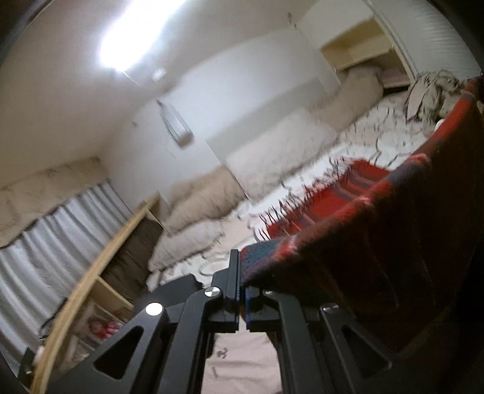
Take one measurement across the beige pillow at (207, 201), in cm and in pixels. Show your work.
Real size ≈ 49.6 cm
Opposite edges: (167, 232), (236, 180)
Apparent size = √((236 − 167)² + (232 − 180)²) = 86 px
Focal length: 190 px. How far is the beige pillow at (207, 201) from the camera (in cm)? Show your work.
Depth = focal length × real size ÷ apparent size = 190 × 49.6 ÷ 86 = 109.6 cm
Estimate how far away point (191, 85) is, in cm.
119.4
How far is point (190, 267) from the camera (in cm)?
80.2
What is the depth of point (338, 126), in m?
0.932
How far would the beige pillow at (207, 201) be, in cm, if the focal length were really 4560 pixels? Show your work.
Depth = focal length × real size ÷ apparent size = 4560 × 49.6 ÷ 86 = 2630.0 cm
